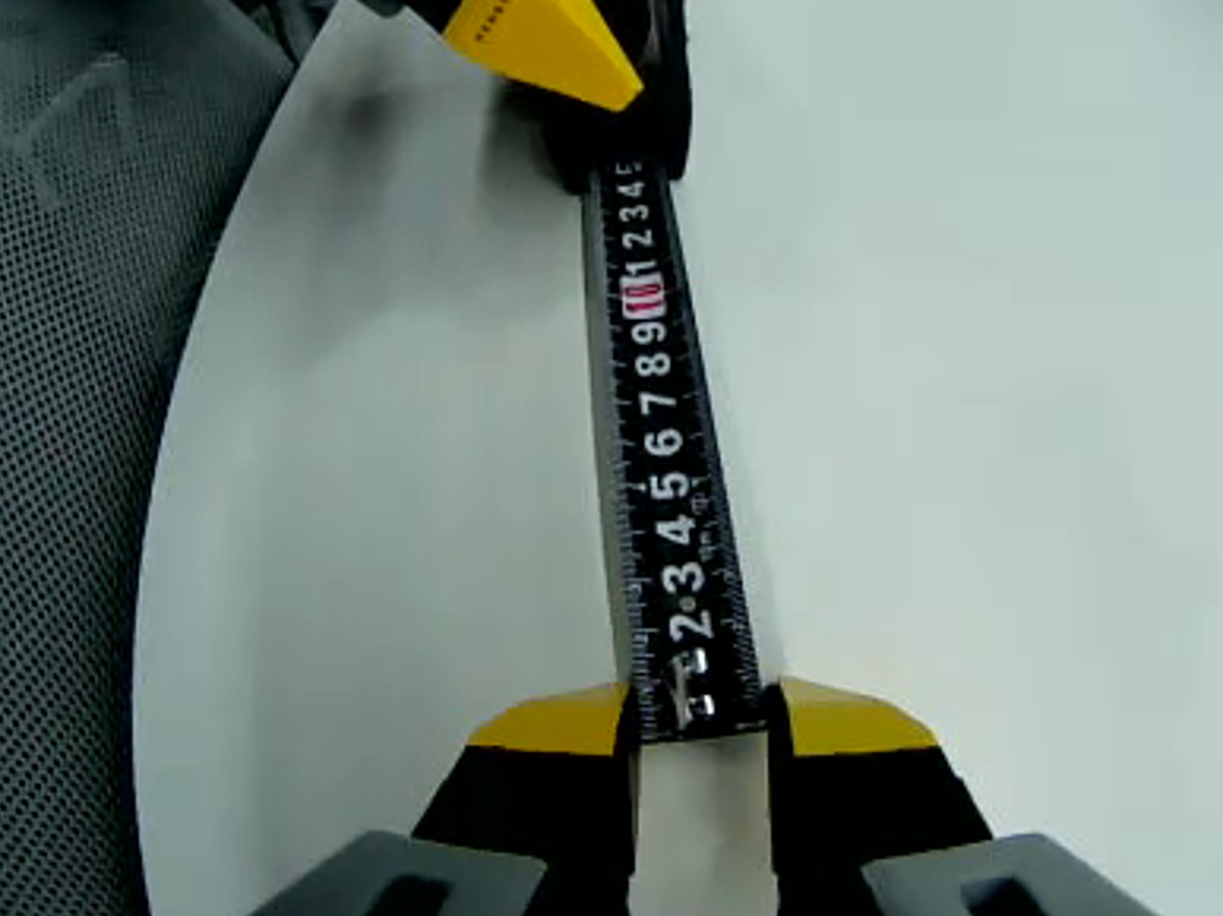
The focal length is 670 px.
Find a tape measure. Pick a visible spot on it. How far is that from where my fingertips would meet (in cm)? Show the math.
Where the fingertips would meet: at (701, 678), depth ≈ 12.5 cm
Tape measure: at (696, 677), depth ≈ 11.5 cm
Ahead = object depth - fingertip depth = 11.5 - 12.5 = -1.0 cm
Right of the fingertips ≈ -0.1 cm
Down from the fingertips ≈ -0.5 cm
Total distance = √(ahead² + right² + down²) = √((-1.0)² + (-0.1)² + (-0.5)²) = 1.1 cm
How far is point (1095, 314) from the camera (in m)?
0.17
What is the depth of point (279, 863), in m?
0.10
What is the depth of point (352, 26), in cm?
28.1
